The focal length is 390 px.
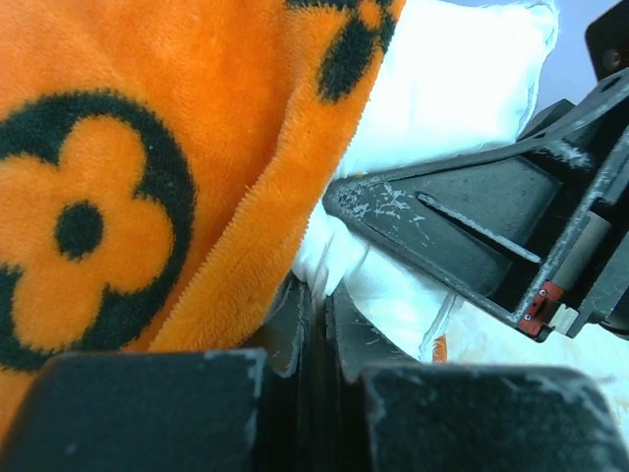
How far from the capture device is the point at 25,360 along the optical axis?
11.9 centimetres

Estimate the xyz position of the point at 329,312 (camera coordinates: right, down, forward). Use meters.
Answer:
(0.003, 0.021, 0.106)

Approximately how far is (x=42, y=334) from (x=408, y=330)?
122 millimetres

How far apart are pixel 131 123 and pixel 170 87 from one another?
1.8cm

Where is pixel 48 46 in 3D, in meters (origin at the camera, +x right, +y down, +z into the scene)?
(-0.090, -0.063, 0.126)

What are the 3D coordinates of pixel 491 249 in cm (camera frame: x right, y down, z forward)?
(5.9, 0.4, 13.0)

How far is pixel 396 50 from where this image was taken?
0.441ft

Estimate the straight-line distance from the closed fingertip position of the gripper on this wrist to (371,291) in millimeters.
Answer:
24

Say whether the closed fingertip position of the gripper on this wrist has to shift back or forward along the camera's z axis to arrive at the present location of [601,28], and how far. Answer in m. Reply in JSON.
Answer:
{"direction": "forward", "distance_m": 0.028}

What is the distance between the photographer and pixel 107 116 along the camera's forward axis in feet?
0.416

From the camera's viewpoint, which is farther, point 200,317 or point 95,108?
point 95,108

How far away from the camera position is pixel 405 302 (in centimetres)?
13.7

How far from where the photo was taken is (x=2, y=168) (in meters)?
0.119

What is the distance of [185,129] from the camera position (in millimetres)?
128

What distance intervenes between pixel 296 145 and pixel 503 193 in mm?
71

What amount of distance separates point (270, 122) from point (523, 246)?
0.310ft

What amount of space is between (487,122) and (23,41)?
160 mm

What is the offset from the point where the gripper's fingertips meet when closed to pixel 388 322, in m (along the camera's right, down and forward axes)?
(0.024, 0.011, -0.013)

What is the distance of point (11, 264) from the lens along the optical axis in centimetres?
11.9

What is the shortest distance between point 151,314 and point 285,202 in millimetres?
62

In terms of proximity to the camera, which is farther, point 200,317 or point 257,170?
point 257,170

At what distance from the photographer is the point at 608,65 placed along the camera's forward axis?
181 millimetres

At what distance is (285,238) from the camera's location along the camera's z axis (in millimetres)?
109

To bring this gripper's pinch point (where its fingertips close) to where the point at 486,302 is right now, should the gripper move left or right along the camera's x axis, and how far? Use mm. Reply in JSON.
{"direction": "right", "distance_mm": 55}
